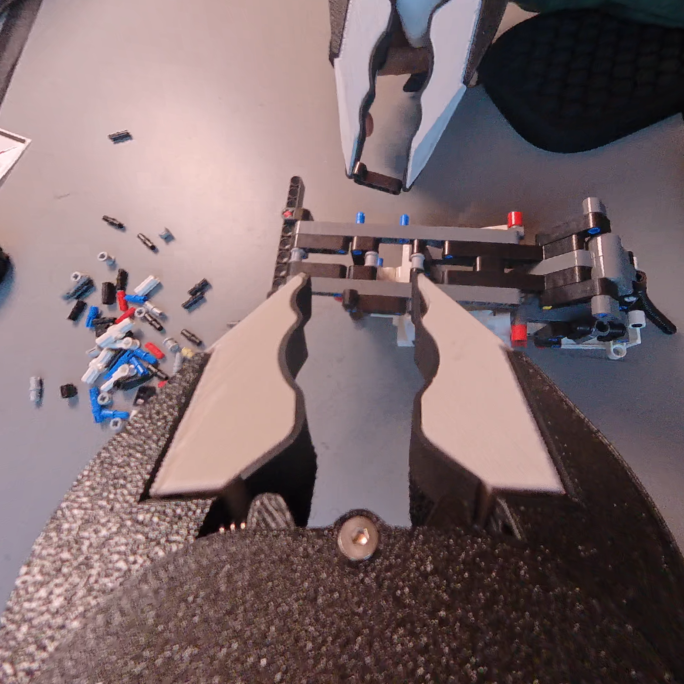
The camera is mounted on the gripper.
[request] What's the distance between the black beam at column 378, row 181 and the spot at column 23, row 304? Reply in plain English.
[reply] approx 27.6 cm
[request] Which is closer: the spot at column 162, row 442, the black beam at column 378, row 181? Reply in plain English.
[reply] The spot at column 162, row 442 is closer.
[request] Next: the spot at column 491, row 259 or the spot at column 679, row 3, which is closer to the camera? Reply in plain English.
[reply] The spot at column 491, row 259, it seems.
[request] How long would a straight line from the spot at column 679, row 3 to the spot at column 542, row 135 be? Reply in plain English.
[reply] Around 13.2 cm.
